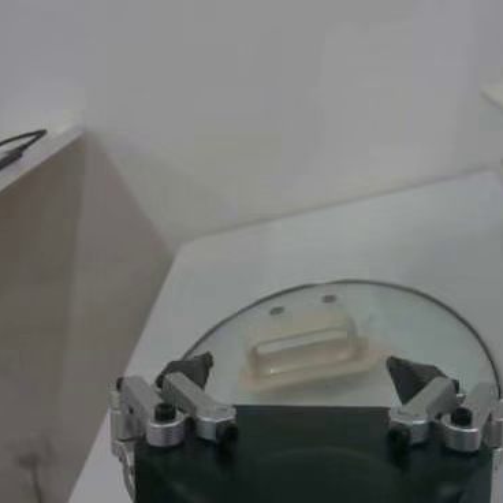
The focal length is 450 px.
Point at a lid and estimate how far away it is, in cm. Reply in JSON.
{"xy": [301, 350], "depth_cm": 35.6}
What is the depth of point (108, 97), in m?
0.600
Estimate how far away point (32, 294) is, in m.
0.774
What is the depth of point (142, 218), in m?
0.687
